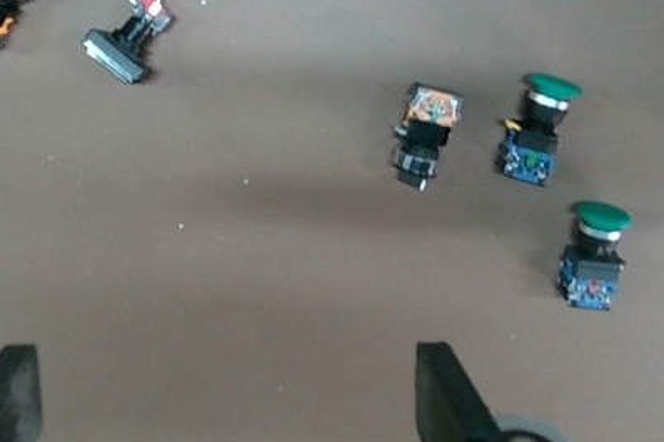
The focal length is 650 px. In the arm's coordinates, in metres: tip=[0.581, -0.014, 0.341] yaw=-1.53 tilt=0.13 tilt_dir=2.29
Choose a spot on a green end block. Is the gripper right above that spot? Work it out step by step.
Green end block: at (603, 217)
Going straight down, the gripper lands at: (294, 117)
Offset right in the image ≈ 0.233 m
Offset up in the image ≈ -0.072 m
Image right, in the arm's axes = (cos(yaw), sin(yaw)) = (cos(-1.53), sin(-1.53)) = (0.041, -0.999)
Image up, in the arm's axes = (-sin(yaw), cos(yaw)) = (0.999, 0.041)
Move = offset right × image right + offset up × image up = 0.233 × (0.041, -0.999) + (-0.072) × (0.999, 0.041) = (-0.062, -0.236) m
Target = tip + move = (0.581, -0.014) + (-0.062, -0.236) = (0.519, -0.250) m
Length of the move = √((-0.062)² + (-0.236)²) = 0.244 m
Lined up (within 0.02 m)? 0.244 ≥ 0.02, so no
